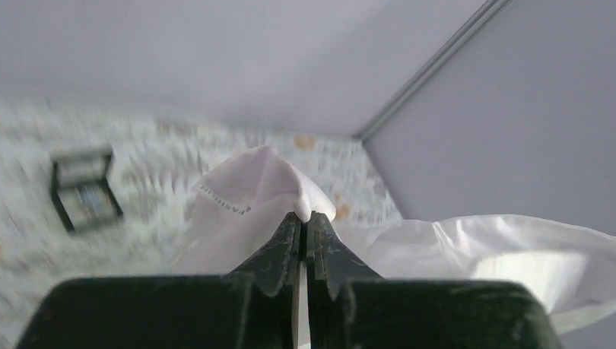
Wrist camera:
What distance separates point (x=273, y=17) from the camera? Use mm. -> 562 mm from the camera.
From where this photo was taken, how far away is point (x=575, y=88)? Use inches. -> It's about 24.8 in away.
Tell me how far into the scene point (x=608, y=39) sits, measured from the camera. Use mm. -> About 594 mm.
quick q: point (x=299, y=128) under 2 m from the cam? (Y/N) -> Y
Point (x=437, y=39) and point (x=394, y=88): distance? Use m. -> Roughly 0.157 m in a straight line.
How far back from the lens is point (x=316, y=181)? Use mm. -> 779 mm, roughly.
